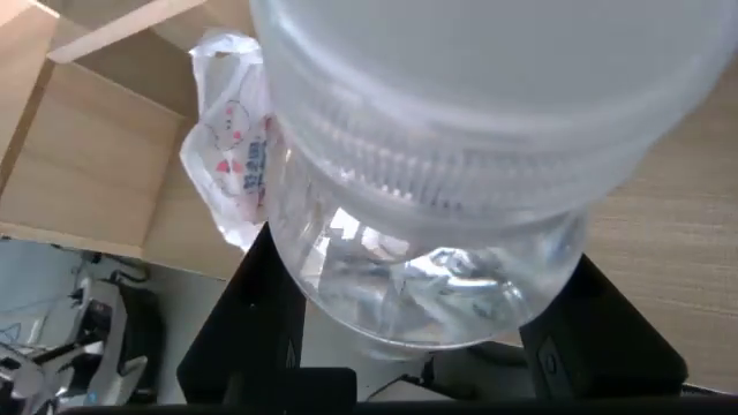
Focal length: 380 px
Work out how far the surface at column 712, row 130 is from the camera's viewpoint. Roughly 37.1 cm
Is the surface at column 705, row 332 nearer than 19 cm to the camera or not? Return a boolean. False
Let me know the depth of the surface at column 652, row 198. Roughly 38.0 cm
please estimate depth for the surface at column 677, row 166 Roughly 37.6 cm
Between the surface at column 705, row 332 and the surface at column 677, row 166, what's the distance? Roughly 15.8 cm
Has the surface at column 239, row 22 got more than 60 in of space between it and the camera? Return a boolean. False
